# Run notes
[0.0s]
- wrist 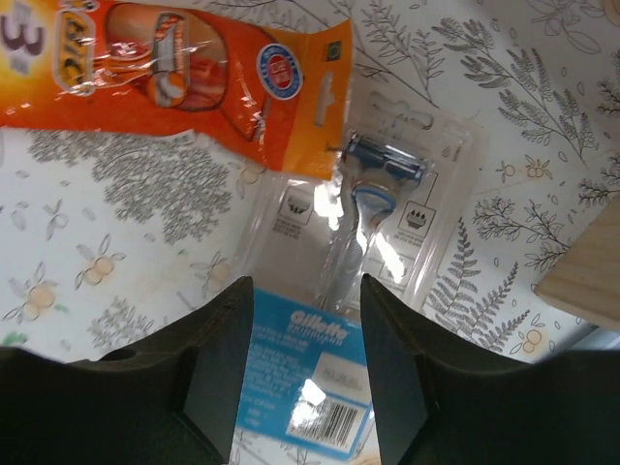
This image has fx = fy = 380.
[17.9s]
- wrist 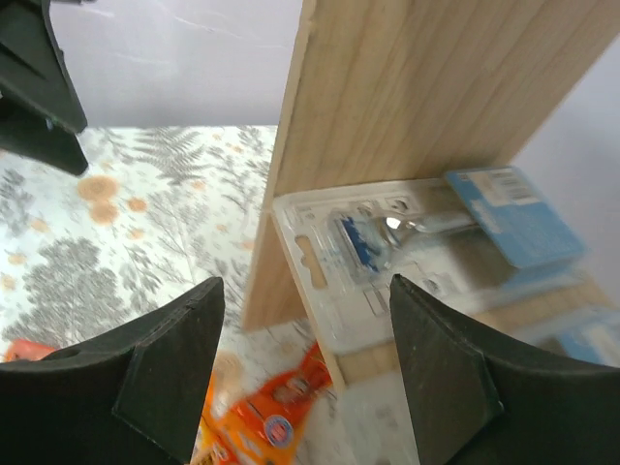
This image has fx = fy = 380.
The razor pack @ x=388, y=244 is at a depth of 0.217 m.
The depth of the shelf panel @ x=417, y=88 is 0.202 m.
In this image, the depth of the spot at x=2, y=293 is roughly 0.372 m.
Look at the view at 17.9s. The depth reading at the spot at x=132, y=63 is 0.513 m.
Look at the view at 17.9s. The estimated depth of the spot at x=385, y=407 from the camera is 0.173 m.
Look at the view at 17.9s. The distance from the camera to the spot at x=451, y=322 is 0.096 m.
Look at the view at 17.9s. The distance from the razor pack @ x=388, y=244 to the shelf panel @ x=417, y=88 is 0.086 m.
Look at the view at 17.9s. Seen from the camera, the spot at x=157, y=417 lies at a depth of 0.086 m.
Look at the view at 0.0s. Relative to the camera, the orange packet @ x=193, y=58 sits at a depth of 0.162 m.
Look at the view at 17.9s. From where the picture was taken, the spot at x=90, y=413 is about 0.060 m away.
